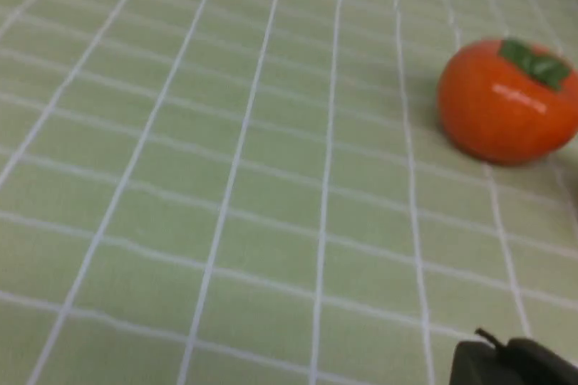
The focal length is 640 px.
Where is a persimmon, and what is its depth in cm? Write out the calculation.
Location: (512, 89)
Endpoints: (494, 163), (529, 44)
Size in the image = sqrt((529 - 494)^2 + (163 - 44)^2) = 124 px
Real size ≈ 6.6 cm
Depth = focal length * real size / size in the image = 640 * 6.6 / 124 = 34.1 cm
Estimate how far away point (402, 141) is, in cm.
36.0
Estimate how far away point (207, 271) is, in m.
0.252
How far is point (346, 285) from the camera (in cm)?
26.7
